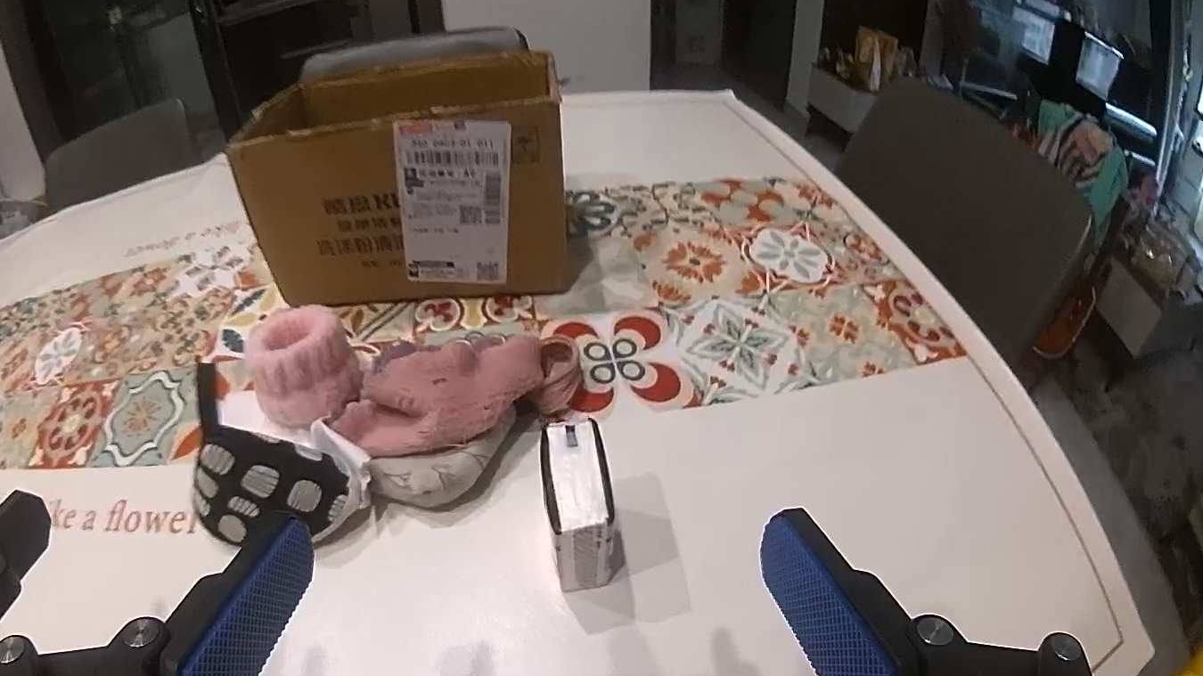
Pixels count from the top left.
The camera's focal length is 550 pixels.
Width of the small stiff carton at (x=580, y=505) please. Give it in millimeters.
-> 27 millimeters.
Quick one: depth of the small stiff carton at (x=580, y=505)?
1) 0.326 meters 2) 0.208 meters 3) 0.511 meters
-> 2
